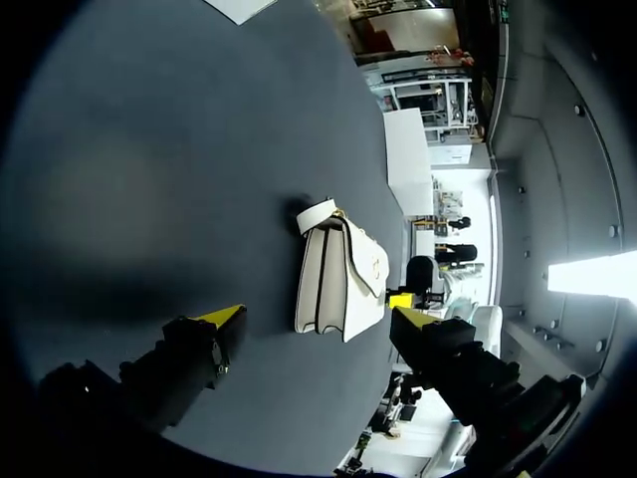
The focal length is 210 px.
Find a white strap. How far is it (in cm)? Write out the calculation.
Position in the image: (319, 213)
Endpoints: (298, 226), (333, 203)
Size in the image = sqrt((333 - 298)**2 + (226 - 203)**2) = 42 px
True size ~ 4.6 cm
Depth = focal length * true size / size in the image = 210 * 4.6 / 42 = 23.0 cm
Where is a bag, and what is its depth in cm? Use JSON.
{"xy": [345, 264], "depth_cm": 21.4}
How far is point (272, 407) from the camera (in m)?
0.189
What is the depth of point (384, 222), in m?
0.601
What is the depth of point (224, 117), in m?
0.148
